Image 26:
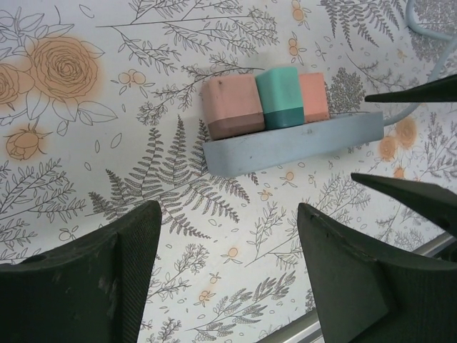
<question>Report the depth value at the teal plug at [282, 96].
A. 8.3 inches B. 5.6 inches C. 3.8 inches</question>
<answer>A</answer>
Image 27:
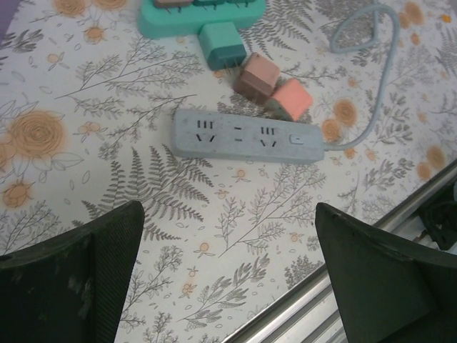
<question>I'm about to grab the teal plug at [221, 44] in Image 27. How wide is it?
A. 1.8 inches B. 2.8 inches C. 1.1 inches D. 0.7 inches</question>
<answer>A</answer>
